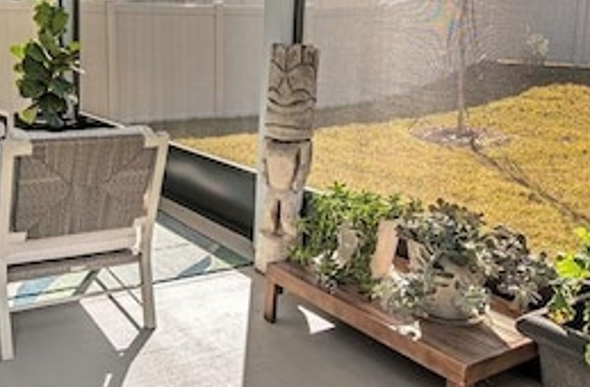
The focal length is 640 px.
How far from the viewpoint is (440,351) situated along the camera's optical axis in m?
2.42

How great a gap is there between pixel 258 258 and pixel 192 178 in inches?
54.7

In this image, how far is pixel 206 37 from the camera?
475 centimetres

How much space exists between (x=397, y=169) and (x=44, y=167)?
1.87 m

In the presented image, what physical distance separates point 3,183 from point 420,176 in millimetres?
2037

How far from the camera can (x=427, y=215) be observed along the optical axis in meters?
2.83

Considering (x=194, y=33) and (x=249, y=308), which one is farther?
(x=194, y=33)

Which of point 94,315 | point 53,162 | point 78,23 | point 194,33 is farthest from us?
point 78,23

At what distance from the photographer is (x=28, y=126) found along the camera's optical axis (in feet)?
14.8

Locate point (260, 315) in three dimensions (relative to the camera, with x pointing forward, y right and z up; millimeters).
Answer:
(3245, -192, -587)

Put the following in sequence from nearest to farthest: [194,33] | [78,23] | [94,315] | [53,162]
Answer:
[53,162]
[94,315]
[194,33]
[78,23]

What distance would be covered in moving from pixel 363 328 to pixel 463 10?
1534 millimetres

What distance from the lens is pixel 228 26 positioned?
4.48 metres

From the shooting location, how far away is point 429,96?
130 inches

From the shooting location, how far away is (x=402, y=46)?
340 centimetres

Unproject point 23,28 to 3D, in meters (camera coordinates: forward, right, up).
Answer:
(6.62, -3.01, 1.83)

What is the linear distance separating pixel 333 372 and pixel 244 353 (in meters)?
0.38

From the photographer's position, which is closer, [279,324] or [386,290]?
[386,290]

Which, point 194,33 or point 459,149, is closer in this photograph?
point 459,149

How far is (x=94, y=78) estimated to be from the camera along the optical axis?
6.28m

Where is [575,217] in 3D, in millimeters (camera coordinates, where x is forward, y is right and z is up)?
(2847, 1099, -79)

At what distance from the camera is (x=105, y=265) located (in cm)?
280

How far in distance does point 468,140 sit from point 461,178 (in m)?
0.19
